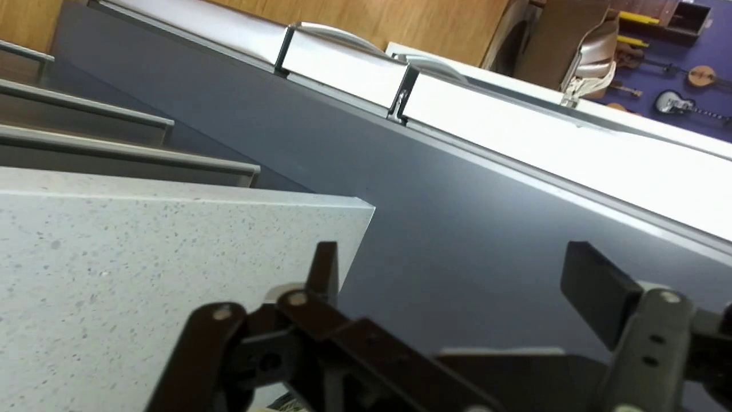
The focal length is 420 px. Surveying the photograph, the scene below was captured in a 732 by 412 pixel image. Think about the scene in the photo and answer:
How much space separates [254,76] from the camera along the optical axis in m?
0.699

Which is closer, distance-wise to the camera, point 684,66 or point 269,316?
point 269,316

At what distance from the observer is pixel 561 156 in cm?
51.2

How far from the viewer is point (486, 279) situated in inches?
20.74

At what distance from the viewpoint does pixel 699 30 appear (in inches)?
153.46

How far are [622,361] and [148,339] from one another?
343mm

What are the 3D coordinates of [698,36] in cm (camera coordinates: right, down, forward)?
(308.5, -160.6, 393.8)

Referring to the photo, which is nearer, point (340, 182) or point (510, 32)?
point (340, 182)

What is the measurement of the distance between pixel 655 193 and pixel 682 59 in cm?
464.5

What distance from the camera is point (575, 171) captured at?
0.504 meters

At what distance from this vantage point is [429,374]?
0.078 m

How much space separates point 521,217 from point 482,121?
0.456 ft

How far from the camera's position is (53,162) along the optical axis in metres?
0.296

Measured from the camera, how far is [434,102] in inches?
23.13

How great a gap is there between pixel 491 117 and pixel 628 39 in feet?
15.210

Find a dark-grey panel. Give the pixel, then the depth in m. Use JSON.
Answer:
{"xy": [457, 228], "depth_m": 0.545}

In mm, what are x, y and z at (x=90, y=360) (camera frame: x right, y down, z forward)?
(-194, 106, 293)

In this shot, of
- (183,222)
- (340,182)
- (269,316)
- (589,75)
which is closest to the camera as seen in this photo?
(269,316)
